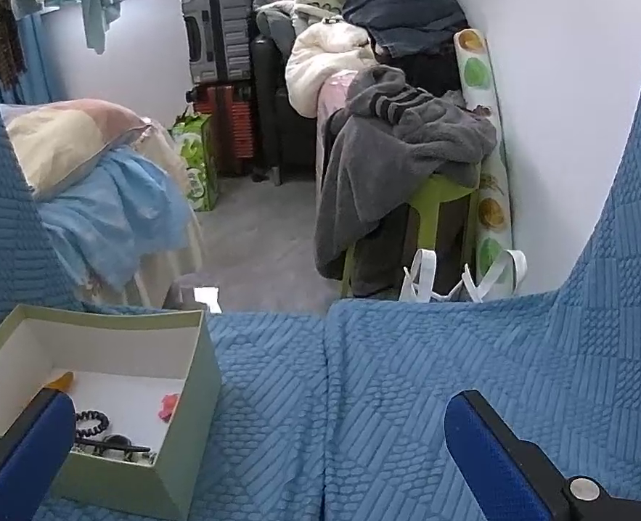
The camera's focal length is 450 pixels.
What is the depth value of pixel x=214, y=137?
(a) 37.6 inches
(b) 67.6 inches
b
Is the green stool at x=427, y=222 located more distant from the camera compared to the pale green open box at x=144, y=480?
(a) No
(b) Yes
b
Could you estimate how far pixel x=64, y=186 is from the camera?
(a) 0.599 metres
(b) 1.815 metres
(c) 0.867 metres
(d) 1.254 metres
a
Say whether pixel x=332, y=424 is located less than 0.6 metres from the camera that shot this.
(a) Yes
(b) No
a
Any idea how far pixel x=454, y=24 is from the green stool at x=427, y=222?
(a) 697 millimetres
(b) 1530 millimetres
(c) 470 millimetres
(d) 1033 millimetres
a
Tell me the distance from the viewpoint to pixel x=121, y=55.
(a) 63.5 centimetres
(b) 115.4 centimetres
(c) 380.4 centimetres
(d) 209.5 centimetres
d
